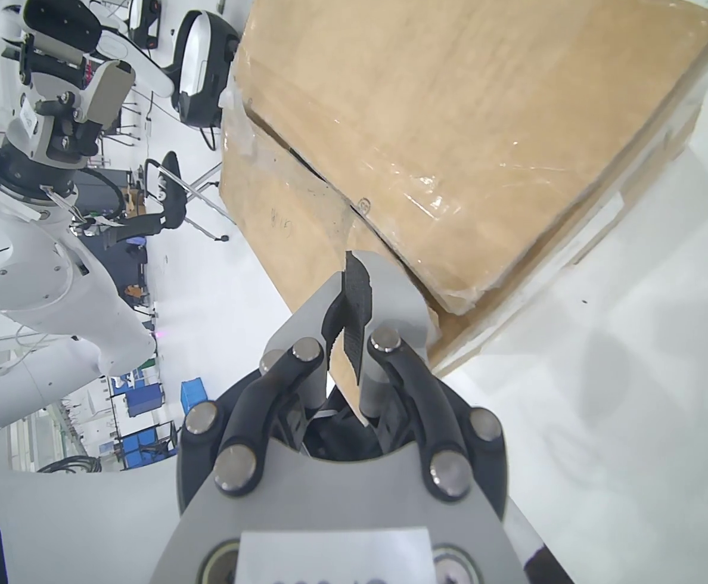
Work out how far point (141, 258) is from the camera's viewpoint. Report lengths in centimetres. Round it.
495 cm

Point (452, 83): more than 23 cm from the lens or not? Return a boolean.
false

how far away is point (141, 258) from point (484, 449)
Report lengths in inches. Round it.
246 in

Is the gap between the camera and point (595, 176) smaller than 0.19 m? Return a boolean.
true

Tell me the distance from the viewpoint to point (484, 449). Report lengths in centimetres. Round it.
7 cm

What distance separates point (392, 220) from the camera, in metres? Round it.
0.14 m

